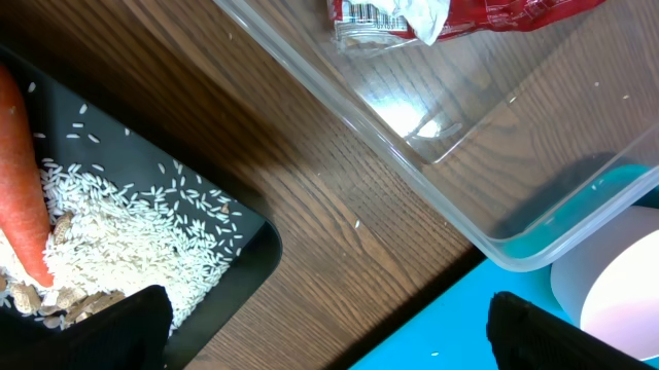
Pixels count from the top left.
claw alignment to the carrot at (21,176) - 16 centimeters to the left, then 0 centimeters up
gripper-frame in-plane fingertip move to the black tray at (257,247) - 5 centimeters to the left, then 6 centimeters down
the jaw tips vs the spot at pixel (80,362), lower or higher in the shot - higher
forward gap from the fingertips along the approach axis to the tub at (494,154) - 14 centimeters
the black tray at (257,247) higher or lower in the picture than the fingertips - higher
